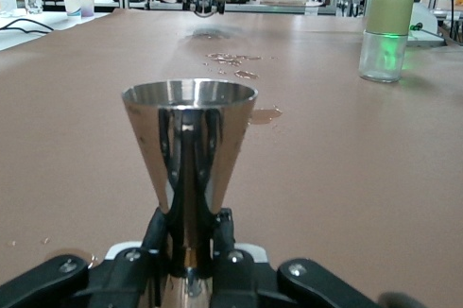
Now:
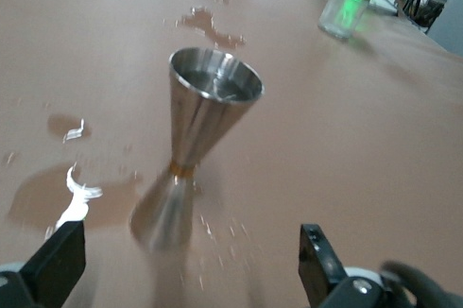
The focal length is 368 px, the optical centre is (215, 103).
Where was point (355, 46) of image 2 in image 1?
[409, 86]
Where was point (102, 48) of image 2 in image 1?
[122, 156]
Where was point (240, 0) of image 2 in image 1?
[269, 72]
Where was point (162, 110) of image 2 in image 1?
hidden
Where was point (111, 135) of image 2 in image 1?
hidden
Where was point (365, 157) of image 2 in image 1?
out of view
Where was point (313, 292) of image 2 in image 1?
on the gripper
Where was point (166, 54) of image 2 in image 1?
hidden
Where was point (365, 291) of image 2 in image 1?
on the gripper
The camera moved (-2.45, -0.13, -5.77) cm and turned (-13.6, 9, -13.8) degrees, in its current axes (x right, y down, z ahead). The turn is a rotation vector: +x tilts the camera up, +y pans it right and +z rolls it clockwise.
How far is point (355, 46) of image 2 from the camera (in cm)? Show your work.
Same point in image 1: (409, 86)
Lens distortion: small
With the camera's turn undone = (409, 86) rotated by (13.6, -9, 13.8) degrees = (353, 40)
Shift in y = 40 − 46 = -6 px, too small to triangulate
Depth by eye ≈ 72.4 cm
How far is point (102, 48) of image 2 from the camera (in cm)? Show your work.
Same point in image 1: (122, 156)
Lens distortion: small
With the camera's turn undone = (122, 156) rotated by (13.6, -9, 13.8) degrees = (58, 37)
Shift in x = 58 − 102 = -44 px
Pixels from centre = 58 − 215 = -157 px
Depth = (focal length × move right − pixels from centre × move ahead) ÷ shift = (368 × (-2.45) − (-157) × (-5.77)) ÷ (-44) = (-901.6 − 905.89) ÷ (-44) = -1807.49 ÷ (-44) = 41.1 cm
